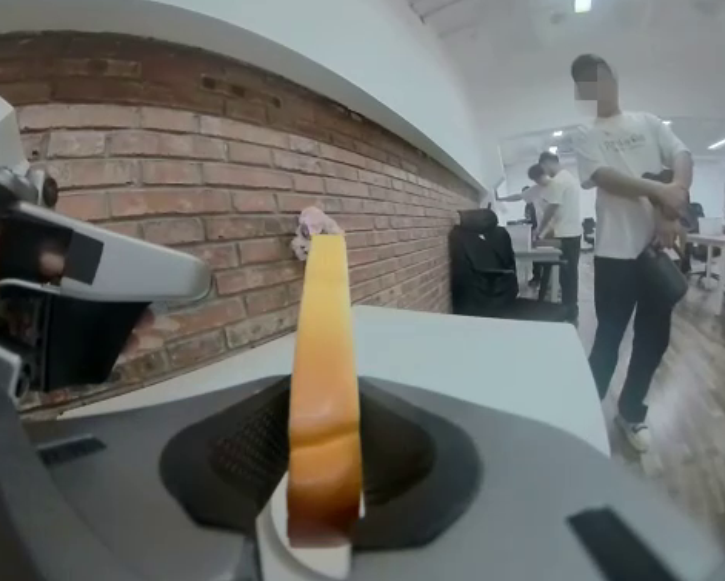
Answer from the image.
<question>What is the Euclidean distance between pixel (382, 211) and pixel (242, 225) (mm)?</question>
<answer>580 millimeters</answer>
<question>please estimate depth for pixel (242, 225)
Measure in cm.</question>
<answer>44.0 centimeters</answer>
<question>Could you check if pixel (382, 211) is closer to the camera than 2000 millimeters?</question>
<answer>yes</answer>
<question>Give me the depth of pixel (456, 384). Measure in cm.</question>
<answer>32.3 centimeters</answer>
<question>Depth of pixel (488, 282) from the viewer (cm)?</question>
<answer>136.6 centimeters</answer>
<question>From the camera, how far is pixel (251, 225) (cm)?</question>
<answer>45.9 centimeters</answer>
